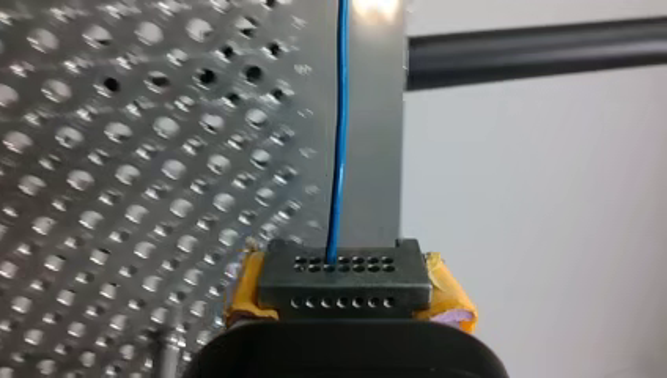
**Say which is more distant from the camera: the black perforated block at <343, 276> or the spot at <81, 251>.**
spot at <81, 251>

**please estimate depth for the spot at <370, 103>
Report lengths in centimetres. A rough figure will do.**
23

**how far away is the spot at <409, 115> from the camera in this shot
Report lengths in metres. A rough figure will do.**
0.28

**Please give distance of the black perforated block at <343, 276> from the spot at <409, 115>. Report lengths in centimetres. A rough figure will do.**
19

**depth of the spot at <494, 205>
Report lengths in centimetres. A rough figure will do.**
32

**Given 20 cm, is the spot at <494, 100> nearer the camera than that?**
no

